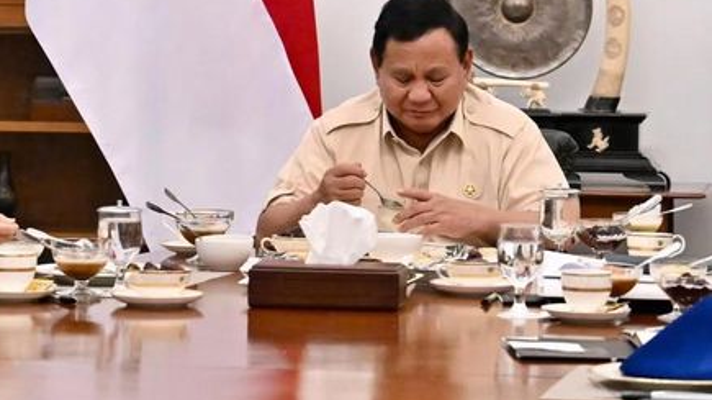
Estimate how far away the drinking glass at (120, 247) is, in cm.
486.2
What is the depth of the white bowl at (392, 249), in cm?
559.8
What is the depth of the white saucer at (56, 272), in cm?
525.1
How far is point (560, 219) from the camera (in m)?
5.438
